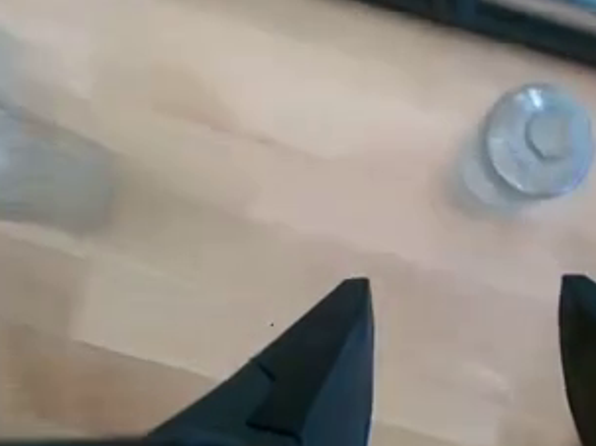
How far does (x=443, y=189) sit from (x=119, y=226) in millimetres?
195

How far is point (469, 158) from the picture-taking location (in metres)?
0.376

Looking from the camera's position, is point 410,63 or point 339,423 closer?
point 339,423

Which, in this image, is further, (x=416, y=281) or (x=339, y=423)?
(x=416, y=281)

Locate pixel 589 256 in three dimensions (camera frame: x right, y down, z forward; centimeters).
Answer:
(17.9, 2.1, 37.1)

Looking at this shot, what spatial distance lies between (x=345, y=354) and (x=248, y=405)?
18mm

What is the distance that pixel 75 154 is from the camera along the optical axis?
0.399 metres

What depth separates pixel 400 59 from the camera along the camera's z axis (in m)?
0.388

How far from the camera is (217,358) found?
38.8 centimetres

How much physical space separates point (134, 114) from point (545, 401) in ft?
0.993

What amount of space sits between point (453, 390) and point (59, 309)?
0.236 meters

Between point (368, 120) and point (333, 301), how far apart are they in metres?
0.303

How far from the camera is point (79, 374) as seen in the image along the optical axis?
39.4 cm

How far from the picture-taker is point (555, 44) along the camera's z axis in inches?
14.53

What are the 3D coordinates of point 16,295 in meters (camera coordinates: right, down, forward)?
(-0.161, 0.042, 0.400)

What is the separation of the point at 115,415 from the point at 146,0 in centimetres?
24.8

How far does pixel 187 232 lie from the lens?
394mm

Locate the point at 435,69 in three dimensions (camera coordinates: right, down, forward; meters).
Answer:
(0.086, -0.096, 0.385)

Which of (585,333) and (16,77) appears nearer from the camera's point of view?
(585,333)

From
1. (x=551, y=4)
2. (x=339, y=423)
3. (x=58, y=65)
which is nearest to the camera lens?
(x=339, y=423)

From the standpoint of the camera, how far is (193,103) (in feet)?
1.304

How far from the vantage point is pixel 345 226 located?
1.266 feet

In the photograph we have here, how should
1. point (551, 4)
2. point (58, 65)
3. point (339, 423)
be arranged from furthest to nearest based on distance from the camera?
point (58, 65) > point (551, 4) > point (339, 423)
